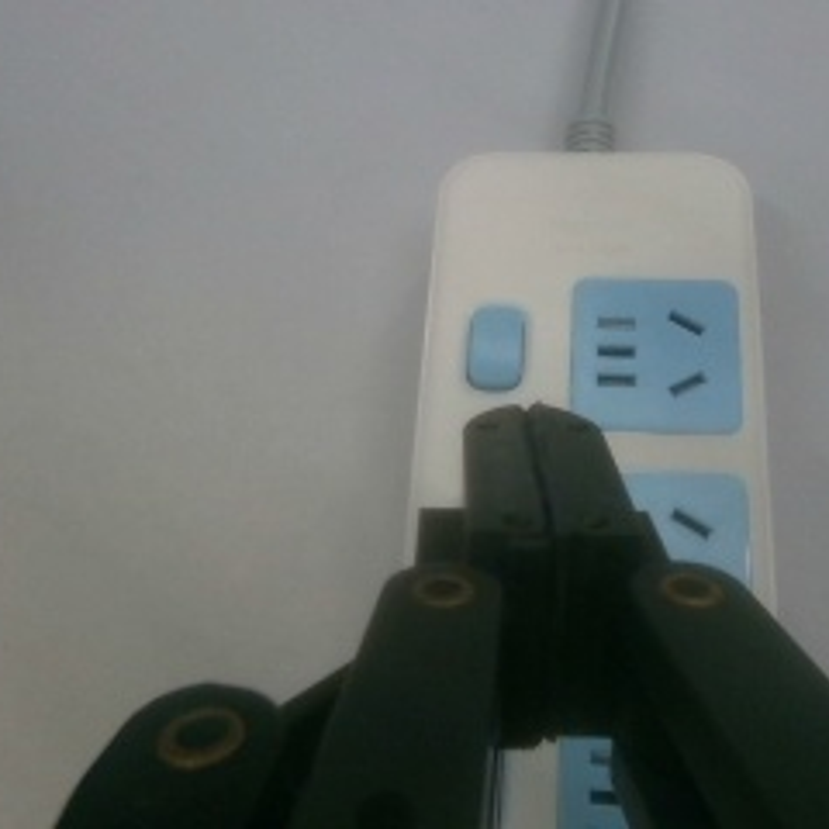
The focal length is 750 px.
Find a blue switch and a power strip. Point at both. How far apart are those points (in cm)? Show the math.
Blue switch: at (499, 347), depth ≈ 15.8 cm
Power strip: at (592, 222), depth ≈ 16.6 cm
Gap in the image plane ≈ 3.5 cm
Depth gap = 16.6 - 15.8 = 0.8 cm
Straight-line distance = √(gap in the image plane² + depth gap²) = √(3.5² + 0.8²) = 3.6 cm
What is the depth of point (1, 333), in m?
0.206
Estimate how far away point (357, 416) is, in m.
0.189
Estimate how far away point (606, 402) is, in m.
0.153
